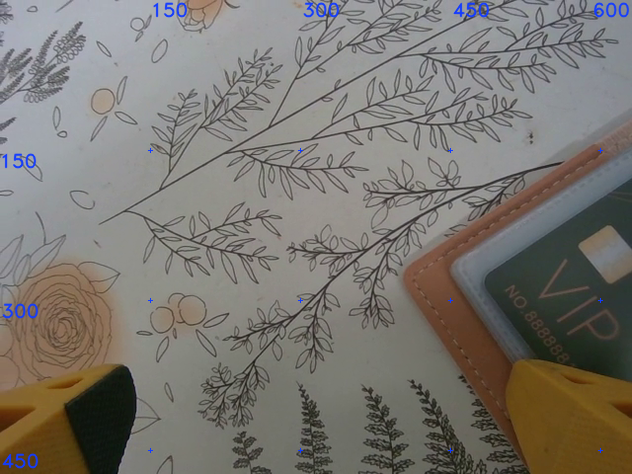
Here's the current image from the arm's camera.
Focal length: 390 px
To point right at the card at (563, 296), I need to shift 5.6 cm right and 2.1 cm up.
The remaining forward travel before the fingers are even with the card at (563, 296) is 0.5 cm.
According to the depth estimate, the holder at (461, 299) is 9.9 cm from the camera.
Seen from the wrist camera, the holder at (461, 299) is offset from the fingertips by 3.6 cm right.
